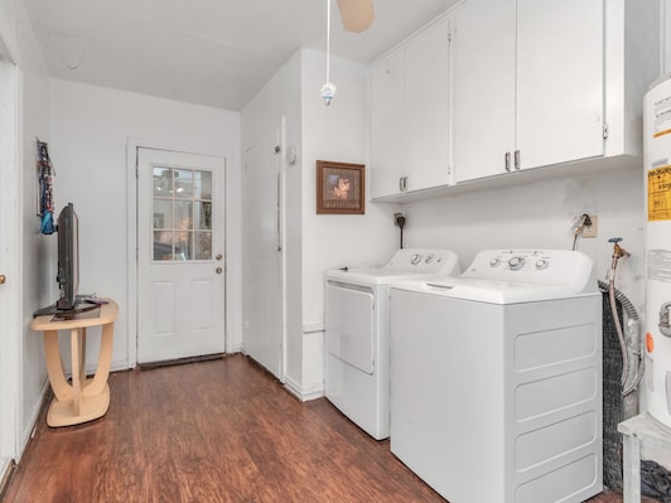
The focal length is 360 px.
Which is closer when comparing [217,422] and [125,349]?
[217,422]

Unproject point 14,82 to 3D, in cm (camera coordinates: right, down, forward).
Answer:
(-165, -87, 179)

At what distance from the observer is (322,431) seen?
7.27 ft

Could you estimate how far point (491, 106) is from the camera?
1.94m

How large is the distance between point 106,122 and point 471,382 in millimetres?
3532

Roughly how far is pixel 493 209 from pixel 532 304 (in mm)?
1006

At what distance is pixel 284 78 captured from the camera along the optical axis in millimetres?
2859

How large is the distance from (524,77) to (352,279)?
4.58 feet

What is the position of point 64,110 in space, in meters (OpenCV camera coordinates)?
(-2.32, -1.21, 3.01)

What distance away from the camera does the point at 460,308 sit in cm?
154

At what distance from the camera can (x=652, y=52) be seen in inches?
63.3

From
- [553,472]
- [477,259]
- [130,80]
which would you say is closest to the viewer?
[553,472]

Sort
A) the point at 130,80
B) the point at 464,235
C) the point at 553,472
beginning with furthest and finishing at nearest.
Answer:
the point at 130,80 → the point at 464,235 → the point at 553,472

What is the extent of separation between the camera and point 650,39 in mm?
1591

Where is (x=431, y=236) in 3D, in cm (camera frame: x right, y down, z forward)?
(72, -11, 277)

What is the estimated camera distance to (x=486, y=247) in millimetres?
2374

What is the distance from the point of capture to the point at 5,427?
175 centimetres

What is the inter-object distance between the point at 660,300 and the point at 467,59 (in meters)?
1.51

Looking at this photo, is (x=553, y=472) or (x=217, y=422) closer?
(x=553, y=472)

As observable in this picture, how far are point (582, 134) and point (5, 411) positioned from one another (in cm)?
297

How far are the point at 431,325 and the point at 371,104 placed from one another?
74.2 inches

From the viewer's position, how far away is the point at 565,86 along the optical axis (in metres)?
1.63

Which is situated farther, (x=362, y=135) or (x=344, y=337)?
(x=362, y=135)
